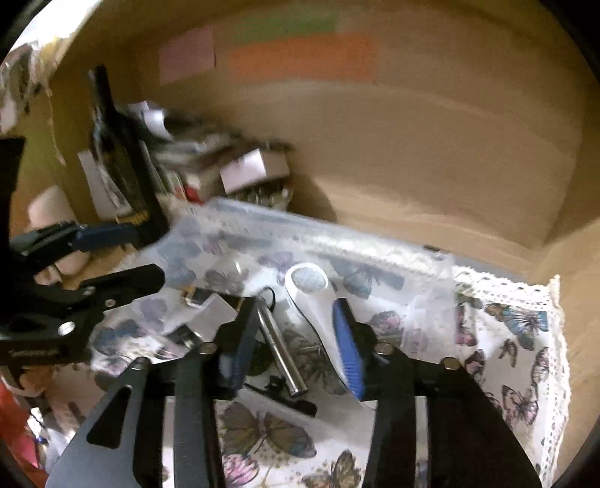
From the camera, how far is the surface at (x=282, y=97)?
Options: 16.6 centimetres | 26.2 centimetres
26.2 centimetres
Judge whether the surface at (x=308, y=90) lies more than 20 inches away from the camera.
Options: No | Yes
No
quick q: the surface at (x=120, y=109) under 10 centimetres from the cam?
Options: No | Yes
No
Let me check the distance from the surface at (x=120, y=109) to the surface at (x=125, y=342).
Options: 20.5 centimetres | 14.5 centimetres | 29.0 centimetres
29.0 centimetres
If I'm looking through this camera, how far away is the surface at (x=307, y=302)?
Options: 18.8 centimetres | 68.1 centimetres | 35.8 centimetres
18.8 centimetres
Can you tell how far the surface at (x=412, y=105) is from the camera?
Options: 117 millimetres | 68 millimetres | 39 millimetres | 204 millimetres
204 millimetres
